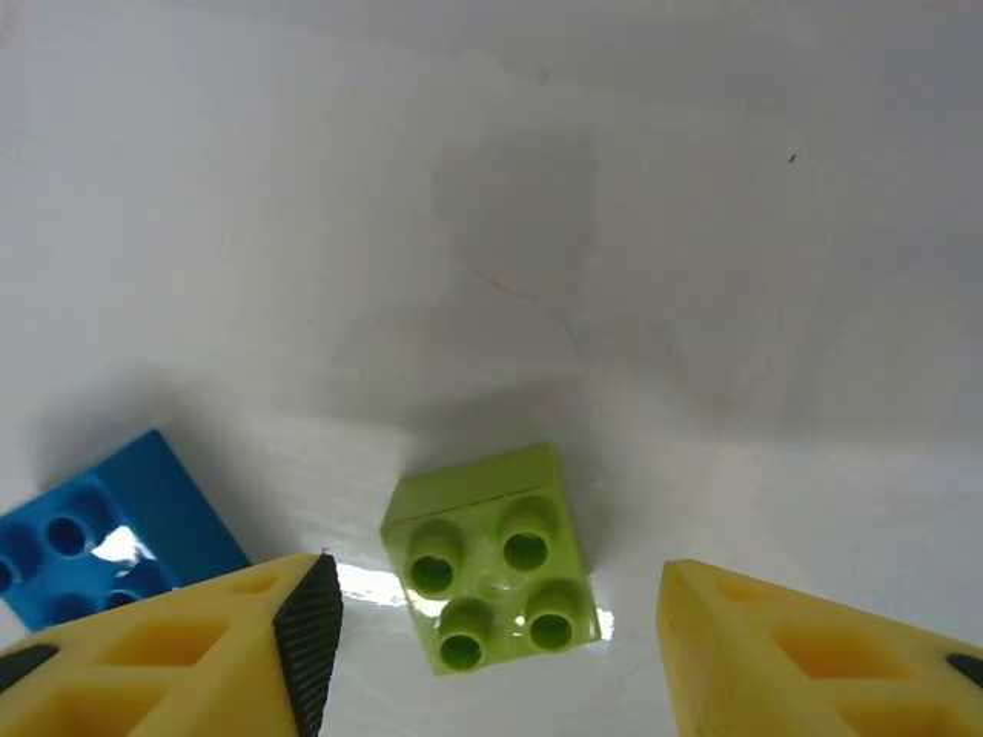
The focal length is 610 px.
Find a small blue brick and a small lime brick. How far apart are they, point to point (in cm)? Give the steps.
Small blue brick: at (125, 533), depth ≈ 10.4 cm
Small lime brick: at (479, 538), depth ≈ 10.1 cm
Gap in the image plane ≈ 6.2 cm
Depth gap = 10.4 − 10.1 = 0.3 cm
Straight-line distance = √(gap in the image plane² + depth gap²) = √(6.2² + 0.3²) = 6.2 cm
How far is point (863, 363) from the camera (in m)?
0.111
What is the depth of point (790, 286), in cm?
10.8
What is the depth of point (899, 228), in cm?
10.5
